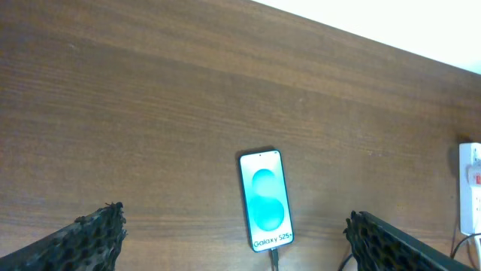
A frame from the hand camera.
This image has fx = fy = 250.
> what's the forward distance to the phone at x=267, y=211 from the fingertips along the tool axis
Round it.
For the fingertips to be even with the phone at x=267, y=211, the arm must advance 0.24 metres.
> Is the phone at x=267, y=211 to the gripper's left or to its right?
In this image, the phone at x=267, y=211 sits on the gripper's right.
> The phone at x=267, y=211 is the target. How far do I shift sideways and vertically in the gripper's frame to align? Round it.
In the gripper's frame, pointing the fingers straight at the phone at x=267, y=211 calls for a shift of 0.04 metres right and 0.22 metres down.
